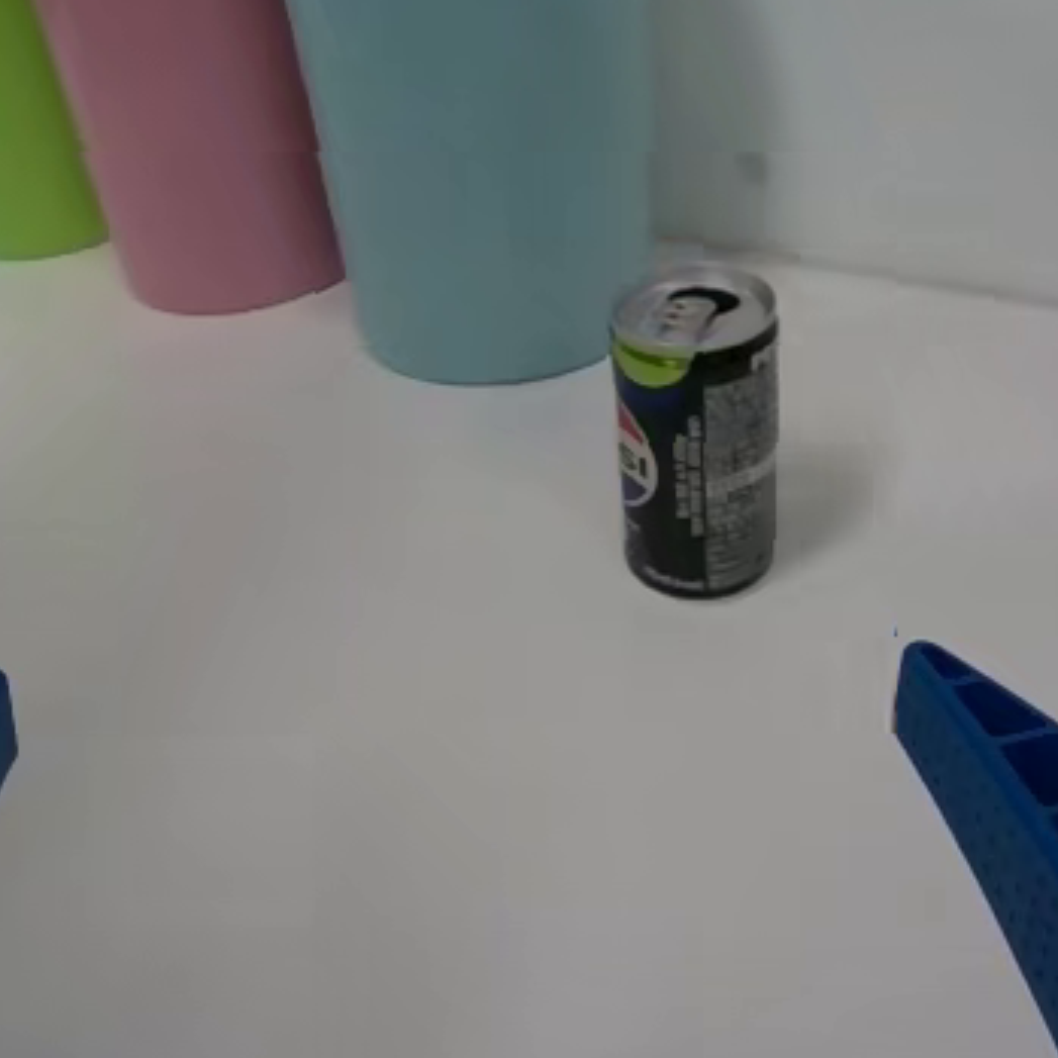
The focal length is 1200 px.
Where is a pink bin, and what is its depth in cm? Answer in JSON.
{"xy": [192, 59], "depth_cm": 55.1}
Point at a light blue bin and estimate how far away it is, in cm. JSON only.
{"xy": [471, 86], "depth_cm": 46.1}
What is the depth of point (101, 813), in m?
0.357
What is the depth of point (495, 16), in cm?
44.6
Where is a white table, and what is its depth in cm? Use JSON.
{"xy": [341, 889], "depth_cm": 32.5}
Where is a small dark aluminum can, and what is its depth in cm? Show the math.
Position in the image: (698, 428)
Endpoints: (694, 262), (694, 598)
Size in pixels = 598 - 262 = 336 px
Physical size ≈ 11.2 cm
Depth = focal length × physical size / size in pixels = 1200 × 11.2 / 336 = 40.0 cm
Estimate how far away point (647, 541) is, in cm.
39.8
